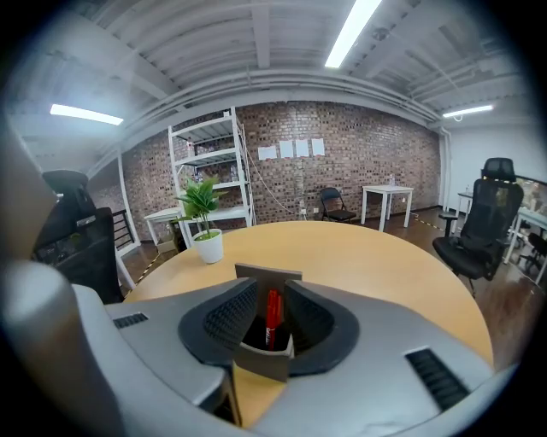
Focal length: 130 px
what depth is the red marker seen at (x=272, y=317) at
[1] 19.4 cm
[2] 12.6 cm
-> 2
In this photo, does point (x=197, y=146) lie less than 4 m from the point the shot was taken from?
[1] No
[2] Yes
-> 2
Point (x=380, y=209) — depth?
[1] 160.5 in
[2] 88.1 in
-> 2
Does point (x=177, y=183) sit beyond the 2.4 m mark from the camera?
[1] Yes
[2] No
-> 2
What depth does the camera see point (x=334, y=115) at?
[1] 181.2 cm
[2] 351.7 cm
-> 1
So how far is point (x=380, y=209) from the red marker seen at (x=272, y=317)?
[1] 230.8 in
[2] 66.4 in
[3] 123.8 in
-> 3
